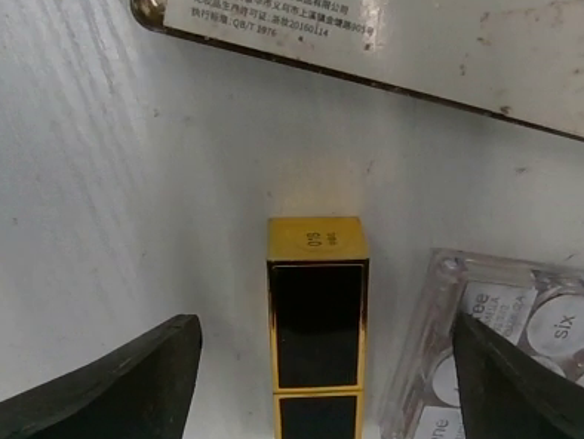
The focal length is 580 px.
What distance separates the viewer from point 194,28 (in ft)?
0.381

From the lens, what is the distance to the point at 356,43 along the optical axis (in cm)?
11.7

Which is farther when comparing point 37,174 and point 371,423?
point 371,423

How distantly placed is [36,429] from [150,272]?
0.076m

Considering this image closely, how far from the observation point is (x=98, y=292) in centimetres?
15.4

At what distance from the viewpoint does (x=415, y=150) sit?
0.450ft

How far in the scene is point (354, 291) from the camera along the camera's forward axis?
128 mm

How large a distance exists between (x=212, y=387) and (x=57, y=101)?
0.086 meters

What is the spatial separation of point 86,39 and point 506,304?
11.4 cm

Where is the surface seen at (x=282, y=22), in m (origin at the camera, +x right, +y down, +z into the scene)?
(-0.002, -0.038, 0.116)

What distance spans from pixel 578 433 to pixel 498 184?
0.267ft

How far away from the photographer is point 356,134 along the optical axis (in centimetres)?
13.6

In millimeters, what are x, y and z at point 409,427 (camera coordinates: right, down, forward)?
(34, 60, 162)

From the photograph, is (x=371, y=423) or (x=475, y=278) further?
(x=371, y=423)

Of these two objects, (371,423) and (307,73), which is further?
(371,423)

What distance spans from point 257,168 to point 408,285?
0.050m

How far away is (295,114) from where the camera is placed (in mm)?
134

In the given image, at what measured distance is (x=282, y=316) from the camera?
0.131 m

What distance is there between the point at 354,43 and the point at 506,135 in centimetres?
4.5

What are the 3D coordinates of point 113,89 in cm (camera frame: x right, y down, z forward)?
(-3.8, -2.8, 13.2)

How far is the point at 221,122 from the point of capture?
135mm
